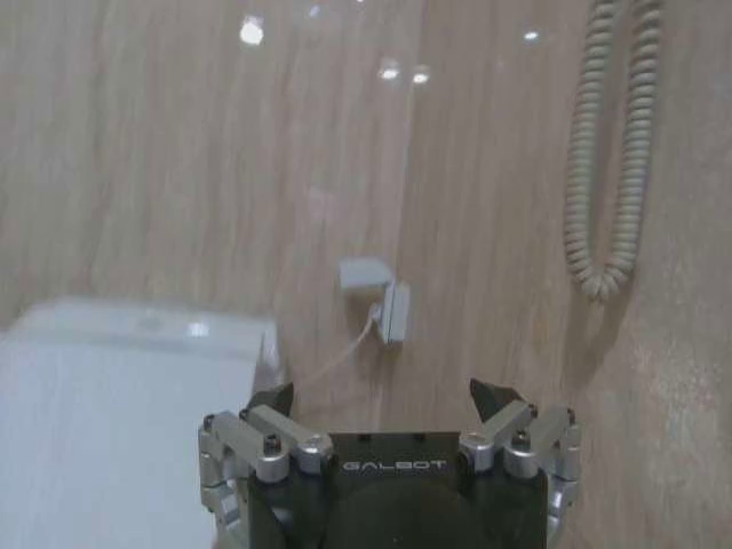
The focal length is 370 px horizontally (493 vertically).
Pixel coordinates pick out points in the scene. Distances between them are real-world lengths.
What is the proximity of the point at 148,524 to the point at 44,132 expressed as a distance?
674 mm

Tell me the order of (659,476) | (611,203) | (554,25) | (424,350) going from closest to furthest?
(659,476) → (611,203) → (554,25) → (424,350)

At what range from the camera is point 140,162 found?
796 millimetres

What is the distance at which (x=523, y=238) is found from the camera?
456 millimetres

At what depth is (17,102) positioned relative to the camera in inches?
28.98

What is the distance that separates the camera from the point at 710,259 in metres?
0.24

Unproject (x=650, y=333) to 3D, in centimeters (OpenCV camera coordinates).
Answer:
(21.4, 3.2, 28.1)

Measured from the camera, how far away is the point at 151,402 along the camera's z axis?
18.42 inches

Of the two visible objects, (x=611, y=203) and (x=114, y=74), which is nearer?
(x=611, y=203)

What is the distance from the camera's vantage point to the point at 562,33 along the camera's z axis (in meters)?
0.41

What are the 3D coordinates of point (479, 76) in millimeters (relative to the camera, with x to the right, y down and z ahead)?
(182, -255, 618)

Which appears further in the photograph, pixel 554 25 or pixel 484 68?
pixel 484 68

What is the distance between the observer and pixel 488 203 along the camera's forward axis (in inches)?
21.63

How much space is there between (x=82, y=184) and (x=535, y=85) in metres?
0.87

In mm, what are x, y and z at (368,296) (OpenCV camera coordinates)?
(-5, 32, 885)

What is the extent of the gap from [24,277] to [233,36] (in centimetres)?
57.6

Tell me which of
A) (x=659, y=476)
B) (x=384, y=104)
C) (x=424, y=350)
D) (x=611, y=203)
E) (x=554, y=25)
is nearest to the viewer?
(x=659, y=476)

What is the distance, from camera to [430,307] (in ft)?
2.41

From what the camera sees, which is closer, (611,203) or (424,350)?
(611,203)

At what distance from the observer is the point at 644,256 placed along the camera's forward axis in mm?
290

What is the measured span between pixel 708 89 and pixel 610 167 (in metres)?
0.09

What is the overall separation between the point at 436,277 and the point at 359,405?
313mm

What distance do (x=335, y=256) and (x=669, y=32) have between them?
2.246 feet
